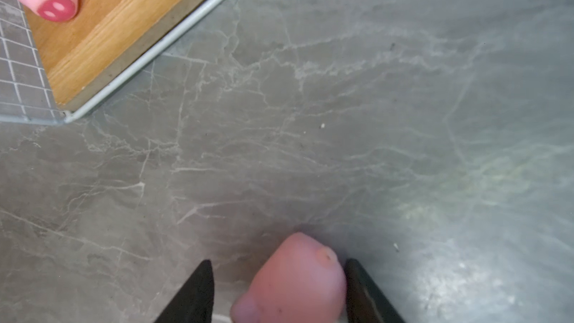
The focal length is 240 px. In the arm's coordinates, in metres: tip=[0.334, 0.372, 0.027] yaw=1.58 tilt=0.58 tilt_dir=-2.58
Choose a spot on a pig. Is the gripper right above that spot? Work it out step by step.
Pig: at (290, 307)
Where the gripper would land: (275, 271)
Gap right in the image ≈ 0.008 m
Gap up in the image ≈ -0.005 m
Image right, in the arm's axes = (cos(yaw), sin(yaw)) = (cos(1.58), sin(1.58)) = (-0.009, 1.000)
Image up, in the arm's axes = (-sin(yaw), cos(yaw)) = (-1.000, -0.009)
Move = gap right × image right + gap up × image up = 0.008 × (-0.009, 1.000) + (-0.005) × (-1.000, -0.009) = (0.005, 0.008) m
Target = tip + move = (0.334, 0.372) + (0.005, 0.008) = (0.339, 0.380) m
Distance to move = √(0.005² + 0.008²) = 0.009 m
Lined up (within 0.02 m)? 0.009 < 0.02, so yes
